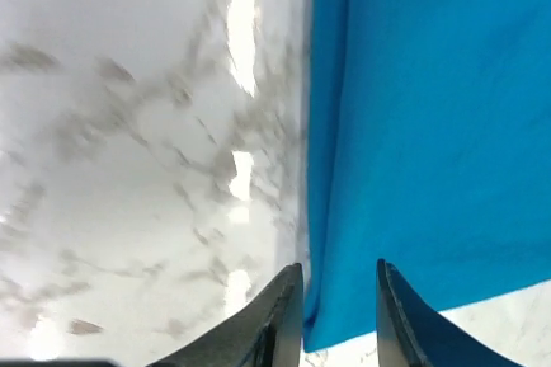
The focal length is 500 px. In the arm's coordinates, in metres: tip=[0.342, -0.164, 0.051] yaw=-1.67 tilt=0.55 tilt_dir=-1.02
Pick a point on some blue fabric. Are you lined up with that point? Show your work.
Blue fabric: at (528, 65)
Spot straight below the gripper: (287, 209)
Gap right in the image ~ 0.095 m
Gap up in the image ~ 0.043 m
Image right, in the arm's axes = (cos(yaw), sin(yaw)) = (cos(-1.67), sin(-1.67)) = (-0.099, -0.995)
Image up, in the arm's axes = (-sin(yaw), cos(yaw)) = (0.995, -0.099)
Move = gap right * image right + gap up * image up = 0.095 * (-0.099, -0.995) + 0.043 * (0.995, -0.099) = (0.033, -0.099) m
Goal = tip + move = (0.342, -0.164) + (0.033, -0.099) = (0.375, -0.263) m
Length of the move = sqrt(0.033**2 + (-0.099)**2) = 0.104 m
Lined up (within 0.02 m)? 0.104 >= 0.02, so no
